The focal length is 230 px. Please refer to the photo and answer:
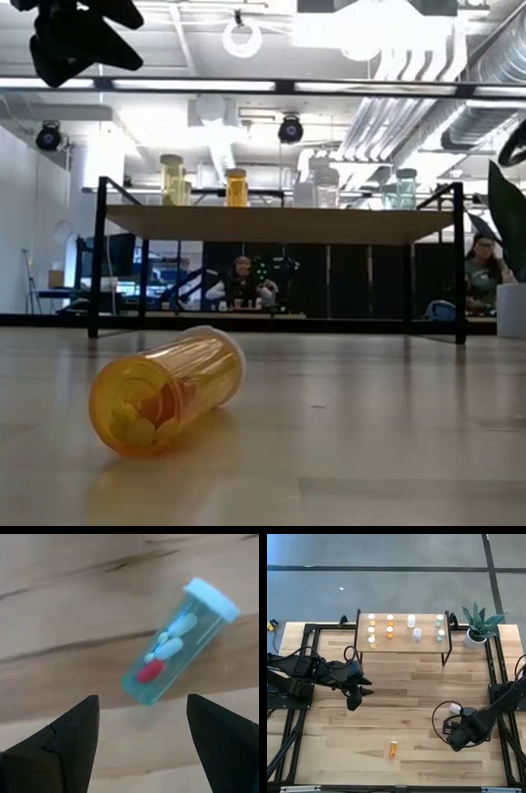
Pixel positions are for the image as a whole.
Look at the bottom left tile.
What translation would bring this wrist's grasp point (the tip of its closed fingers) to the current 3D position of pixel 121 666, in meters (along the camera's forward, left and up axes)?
(0.024, 0.013, 0.017)

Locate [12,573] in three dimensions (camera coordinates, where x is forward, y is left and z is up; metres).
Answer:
(0.116, 0.059, 0.046)

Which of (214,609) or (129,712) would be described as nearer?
(214,609)

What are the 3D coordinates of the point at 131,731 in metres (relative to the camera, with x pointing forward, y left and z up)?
(0.148, -0.001, -0.043)

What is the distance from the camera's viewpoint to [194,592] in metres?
0.114

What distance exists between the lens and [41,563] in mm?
115

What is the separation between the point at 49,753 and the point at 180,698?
0.099 m

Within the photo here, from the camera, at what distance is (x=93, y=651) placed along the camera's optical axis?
5.14 inches

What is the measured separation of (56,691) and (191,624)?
86mm

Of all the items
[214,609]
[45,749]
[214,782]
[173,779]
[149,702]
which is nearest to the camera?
[45,749]

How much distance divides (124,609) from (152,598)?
0.015 meters

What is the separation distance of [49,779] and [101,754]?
10.8cm

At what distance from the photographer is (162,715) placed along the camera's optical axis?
0.476 feet

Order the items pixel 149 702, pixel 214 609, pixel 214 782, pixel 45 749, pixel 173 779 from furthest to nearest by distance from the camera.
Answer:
pixel 173 779 > pixel 149 702 > pixel 214 609 > pixel 214 782 > pixel 45 749

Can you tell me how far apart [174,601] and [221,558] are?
0.100 ft

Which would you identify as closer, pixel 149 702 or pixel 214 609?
pixel 214 609

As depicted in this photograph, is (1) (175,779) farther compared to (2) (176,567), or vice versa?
(1) (175,779)

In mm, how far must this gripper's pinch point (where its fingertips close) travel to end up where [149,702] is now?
31

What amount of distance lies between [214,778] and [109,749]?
0.084 m

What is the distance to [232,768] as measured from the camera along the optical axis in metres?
0.070

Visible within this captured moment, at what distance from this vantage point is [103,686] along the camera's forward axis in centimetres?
13.7

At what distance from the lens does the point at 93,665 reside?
0.133m

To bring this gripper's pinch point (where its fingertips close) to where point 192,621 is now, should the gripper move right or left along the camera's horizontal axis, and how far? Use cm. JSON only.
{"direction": "right", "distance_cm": 2.4}

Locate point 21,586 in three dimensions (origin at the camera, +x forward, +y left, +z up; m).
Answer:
(0.118, 0.056, 0.040)

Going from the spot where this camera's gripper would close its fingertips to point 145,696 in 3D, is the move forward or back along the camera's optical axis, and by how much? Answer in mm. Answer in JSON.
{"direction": "forward", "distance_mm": 27}

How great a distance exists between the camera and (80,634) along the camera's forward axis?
0.127 m

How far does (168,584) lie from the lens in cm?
11.9
